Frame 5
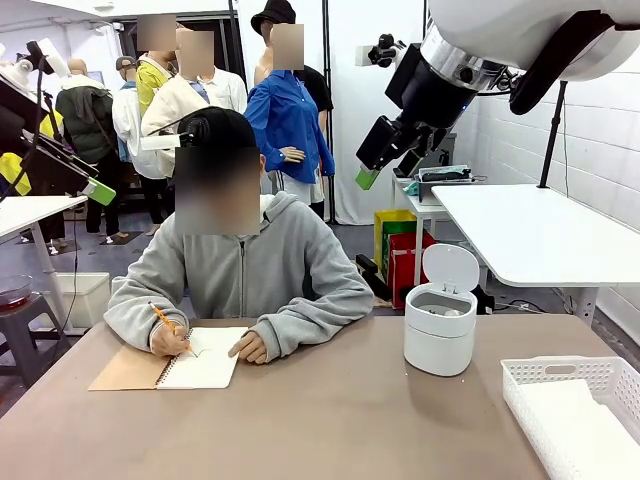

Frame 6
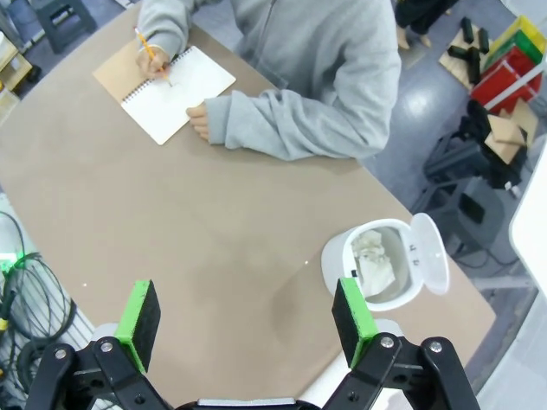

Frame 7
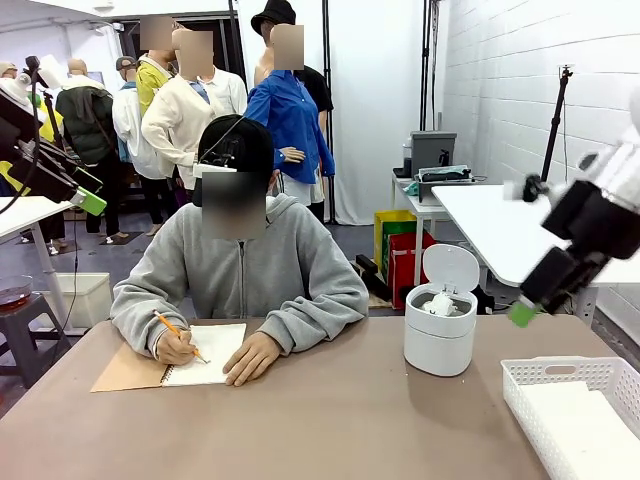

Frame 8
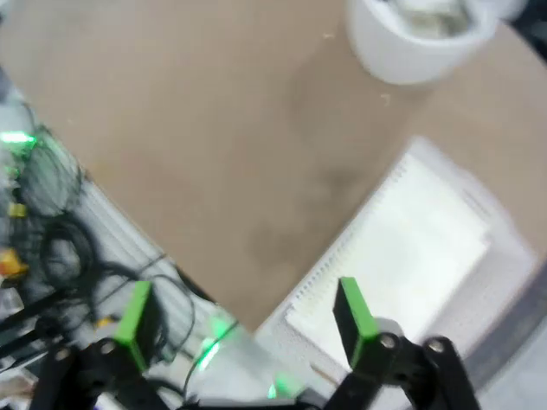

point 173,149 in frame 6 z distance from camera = 58.2 cm
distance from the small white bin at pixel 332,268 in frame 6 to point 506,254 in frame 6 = 176.1 cm
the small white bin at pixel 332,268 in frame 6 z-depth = 49.0 cm
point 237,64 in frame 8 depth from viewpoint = 38.8 cm
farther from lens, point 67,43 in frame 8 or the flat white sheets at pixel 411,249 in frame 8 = Point 67,43 in frame 8
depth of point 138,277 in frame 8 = 59.4 cm
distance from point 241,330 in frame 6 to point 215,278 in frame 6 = 10.4 cm
